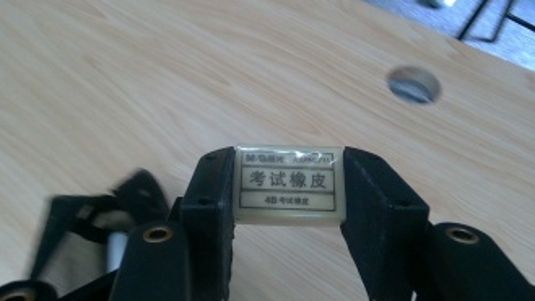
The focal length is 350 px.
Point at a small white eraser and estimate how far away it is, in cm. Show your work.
Location: (288, 191)
Opposite edges: (288, 223), (290, 147)
Size in the image = sqrt((290 - 288)^2 + (223 - 147)^2) = 76 px
True size ≈ 2.2 cm
Depth = focal length * true size / size in the image = 350 * 2.2 / 76 = 10.1 cm
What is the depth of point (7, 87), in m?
0.34
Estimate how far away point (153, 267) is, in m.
0.06
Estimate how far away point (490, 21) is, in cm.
118.8
